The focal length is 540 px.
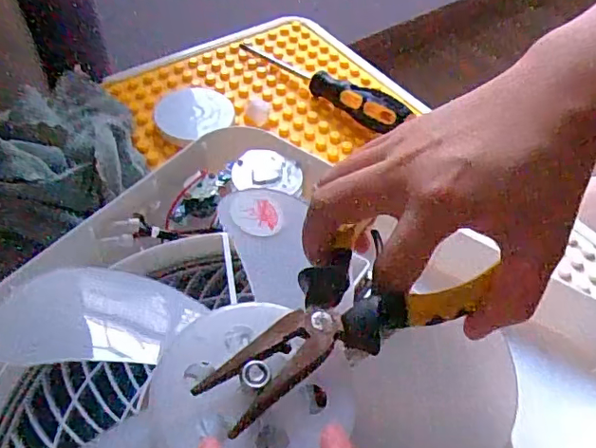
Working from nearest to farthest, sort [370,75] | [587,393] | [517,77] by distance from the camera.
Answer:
[517,77], [587,393], [370,75]

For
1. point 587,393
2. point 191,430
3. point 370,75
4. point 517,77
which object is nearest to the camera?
point 191,430

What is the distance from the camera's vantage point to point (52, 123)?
392 mm

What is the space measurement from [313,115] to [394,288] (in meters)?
0.292

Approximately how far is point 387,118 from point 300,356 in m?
0.286

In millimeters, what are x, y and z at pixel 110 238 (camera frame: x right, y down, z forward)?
(-119, 9, 343)

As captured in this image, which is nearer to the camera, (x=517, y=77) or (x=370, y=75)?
(x=517, y=77)

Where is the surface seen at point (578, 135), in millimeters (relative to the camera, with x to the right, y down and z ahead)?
(114, -36, 219)

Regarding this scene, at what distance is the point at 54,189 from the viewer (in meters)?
0.369

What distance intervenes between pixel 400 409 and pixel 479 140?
0.417 feet

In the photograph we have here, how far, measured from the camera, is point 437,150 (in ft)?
0.762

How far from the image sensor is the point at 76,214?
1.239 ft

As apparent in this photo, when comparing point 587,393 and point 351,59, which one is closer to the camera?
point 587,393

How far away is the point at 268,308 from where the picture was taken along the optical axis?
25.1 centimetres

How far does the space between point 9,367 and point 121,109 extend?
0.854 feet

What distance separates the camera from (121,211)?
35.1cm

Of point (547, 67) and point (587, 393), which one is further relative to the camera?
point (587, 393)

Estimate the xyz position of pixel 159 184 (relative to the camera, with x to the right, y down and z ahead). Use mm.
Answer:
(-93, -27, 364)

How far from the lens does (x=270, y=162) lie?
0.393m

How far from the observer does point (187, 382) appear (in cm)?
23.1

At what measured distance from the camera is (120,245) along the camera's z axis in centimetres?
34.5

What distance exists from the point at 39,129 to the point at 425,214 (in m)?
0.292
